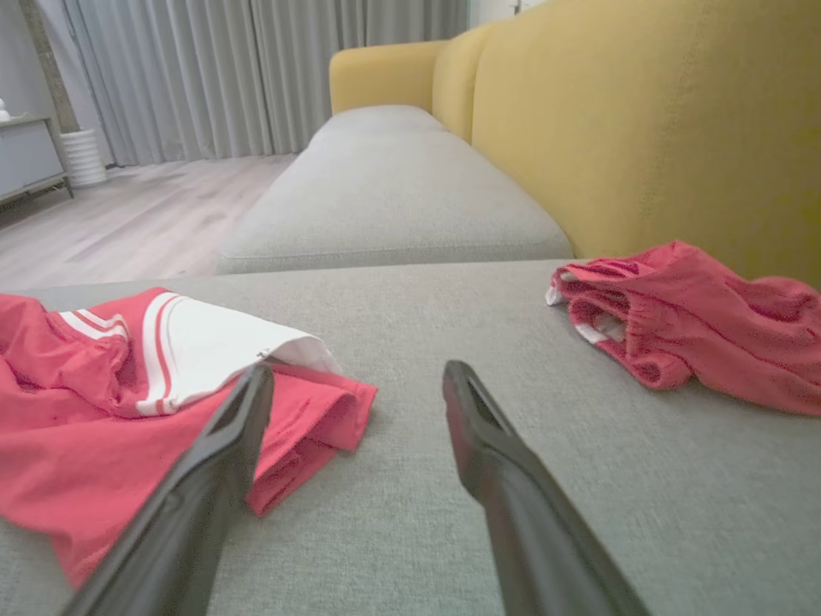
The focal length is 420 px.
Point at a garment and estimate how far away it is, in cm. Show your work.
Location: (62, 401)
Opposite edges: (23, 526), (161, 288)
Size in the image = √((161 - 23)² + (526 - 288)²) = 275 px
True size ≈ 15.8 cm
Distance = focal length × true size / size in the image = 420 × 15.8 / 275 = 24.1 cm
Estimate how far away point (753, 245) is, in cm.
49.5
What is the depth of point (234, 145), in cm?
355.9
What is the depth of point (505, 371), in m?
0.272
